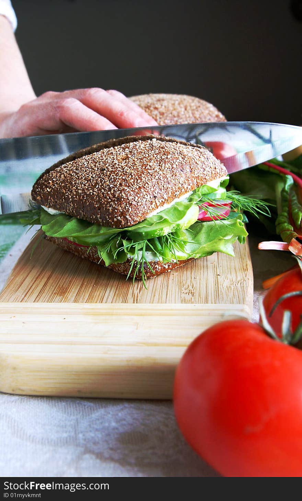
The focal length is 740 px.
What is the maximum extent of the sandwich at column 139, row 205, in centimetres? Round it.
I make the sandwich at column 139, row 205 about 12 centimeters.

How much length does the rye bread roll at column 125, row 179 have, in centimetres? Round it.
That's around 11 centimeters.

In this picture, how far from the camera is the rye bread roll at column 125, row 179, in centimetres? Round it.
40 centimeters.

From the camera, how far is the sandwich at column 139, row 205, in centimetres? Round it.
Maybe 39 centimeters.

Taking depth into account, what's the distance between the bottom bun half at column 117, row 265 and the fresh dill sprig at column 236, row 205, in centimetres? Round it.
10 centimeters or so.

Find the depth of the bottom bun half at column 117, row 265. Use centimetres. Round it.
Maybe 41 centimeters.

